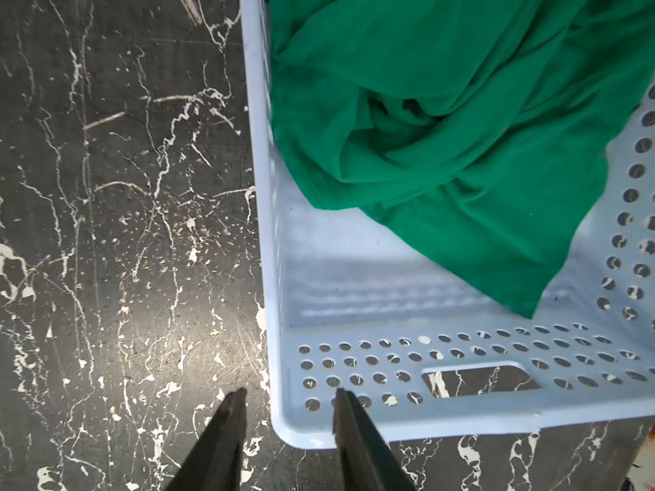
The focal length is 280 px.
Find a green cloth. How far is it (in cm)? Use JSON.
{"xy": [451, 111], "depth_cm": 16.1}
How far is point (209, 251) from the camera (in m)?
0.203
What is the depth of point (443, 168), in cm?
17.6
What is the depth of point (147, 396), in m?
0.230
